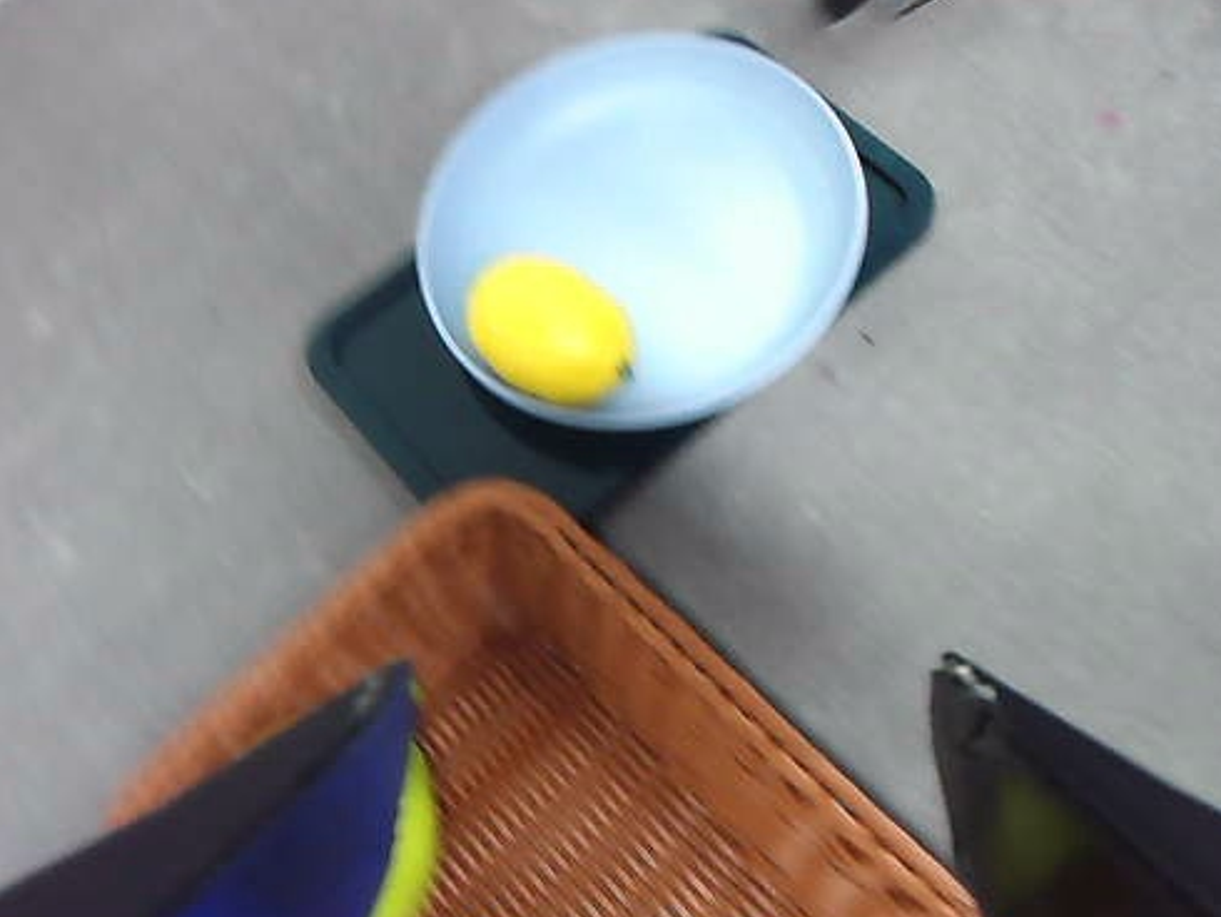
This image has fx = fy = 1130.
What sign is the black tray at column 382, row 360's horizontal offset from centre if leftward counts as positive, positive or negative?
positive
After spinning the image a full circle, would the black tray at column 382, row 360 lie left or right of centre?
left
